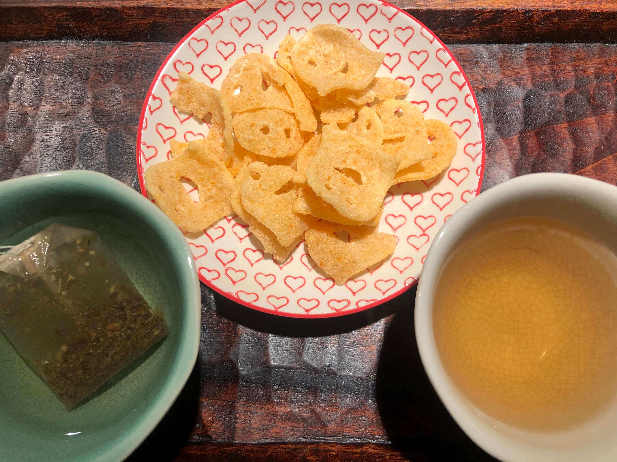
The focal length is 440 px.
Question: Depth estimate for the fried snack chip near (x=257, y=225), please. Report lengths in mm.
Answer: 173 mm from the camera.

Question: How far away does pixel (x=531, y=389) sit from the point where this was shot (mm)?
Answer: Looks like 137 mm.

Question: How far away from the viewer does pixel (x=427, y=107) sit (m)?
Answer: 0.182 m.

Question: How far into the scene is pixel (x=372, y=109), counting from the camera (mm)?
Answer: Estimated at 178 mm.

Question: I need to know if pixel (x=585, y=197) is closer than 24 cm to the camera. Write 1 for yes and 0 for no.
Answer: 1

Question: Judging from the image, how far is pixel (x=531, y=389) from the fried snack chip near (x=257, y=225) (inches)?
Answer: Around 4.3 in, point to point.

